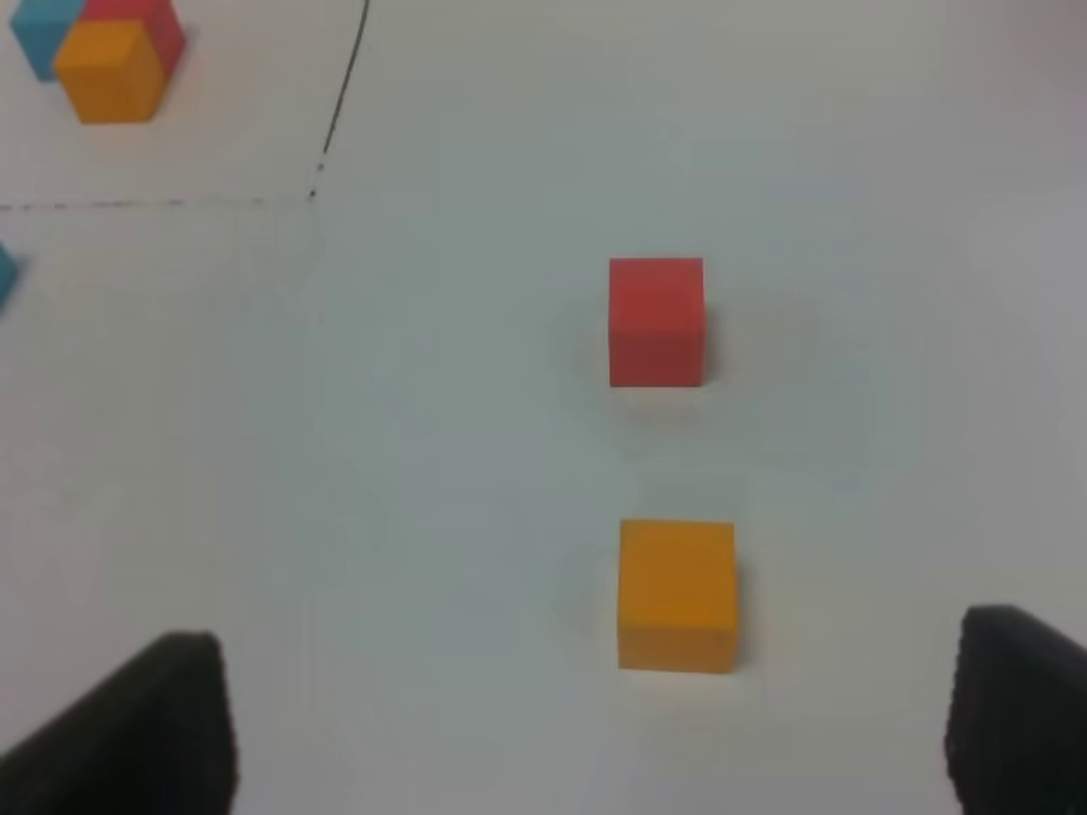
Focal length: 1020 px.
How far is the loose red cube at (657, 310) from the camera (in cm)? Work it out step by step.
Real span ~ 5.4 cm
Opposite edges: (657, 258), (657, 386)
Span in the image = 386 - 258 = 128 px
Distance = focal length * real span / span in the image = 1020 * 5.4 / 128 = 43.0 cm
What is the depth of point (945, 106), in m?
0.55
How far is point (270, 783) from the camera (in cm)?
35.1
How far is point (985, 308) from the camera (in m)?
0.46
